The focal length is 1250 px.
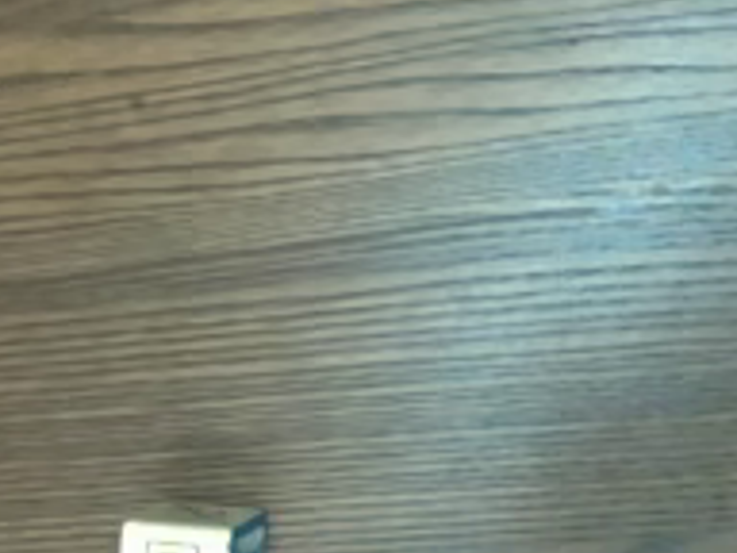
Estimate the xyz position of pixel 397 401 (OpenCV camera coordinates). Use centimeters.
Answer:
(0.9, 3.4, 35.1)

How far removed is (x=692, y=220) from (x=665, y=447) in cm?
6.1

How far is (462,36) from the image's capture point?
347 mm

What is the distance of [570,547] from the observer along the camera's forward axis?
0.340 metres

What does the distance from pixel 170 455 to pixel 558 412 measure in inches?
4.44

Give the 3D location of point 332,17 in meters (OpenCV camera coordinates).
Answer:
(-0.010, -0.075, 0.356)

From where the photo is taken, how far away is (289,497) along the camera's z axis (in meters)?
0.358

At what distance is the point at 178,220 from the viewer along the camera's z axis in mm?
367

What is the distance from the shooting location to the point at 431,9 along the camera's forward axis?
0.349m

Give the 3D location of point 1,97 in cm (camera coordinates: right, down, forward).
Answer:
(-11.0, -5.4, 38.0)

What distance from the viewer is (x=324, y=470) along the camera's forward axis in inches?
14.02

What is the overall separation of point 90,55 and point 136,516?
5.35 inches

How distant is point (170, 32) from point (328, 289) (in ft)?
0.294

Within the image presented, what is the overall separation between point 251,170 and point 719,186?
0.433ft

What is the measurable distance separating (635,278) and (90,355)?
0.160 m

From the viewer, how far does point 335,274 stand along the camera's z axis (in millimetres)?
356

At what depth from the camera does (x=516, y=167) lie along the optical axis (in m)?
0.344

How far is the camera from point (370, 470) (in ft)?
1.158
